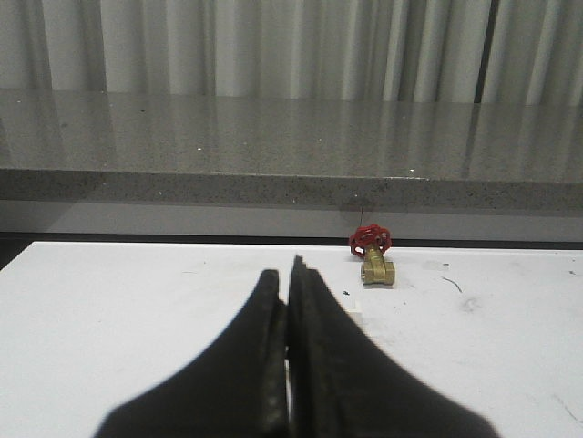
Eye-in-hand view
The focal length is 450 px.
sensor-to-spot at (202, 78) distance: 103.7 cm
distance from camera to the spot at (455, 284): 50.6 cm
estimated depth of the spot at (134, 324): 42.6 cm
true distance the spot at (411, 325) to the spot at (229, 83): 74.0 cm
the spot at (294, 264) depth estimate: 13.1 cm
